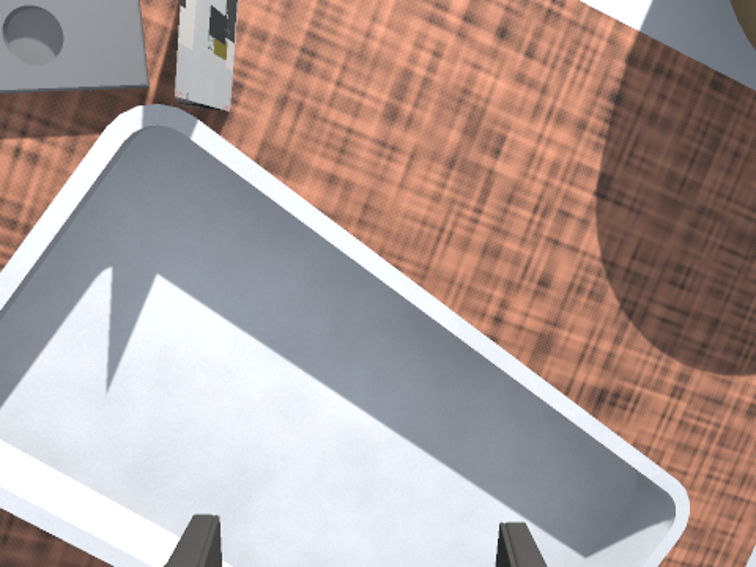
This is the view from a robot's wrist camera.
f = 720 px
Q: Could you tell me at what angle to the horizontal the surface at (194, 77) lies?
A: 75°.
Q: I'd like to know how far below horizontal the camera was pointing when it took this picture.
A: 72°.
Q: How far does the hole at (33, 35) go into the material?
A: 0.005 m.
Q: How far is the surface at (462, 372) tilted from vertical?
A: 90°.
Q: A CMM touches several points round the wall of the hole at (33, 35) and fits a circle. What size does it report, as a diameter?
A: 0.017 m.
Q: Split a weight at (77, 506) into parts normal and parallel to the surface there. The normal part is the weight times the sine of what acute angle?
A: 0°.
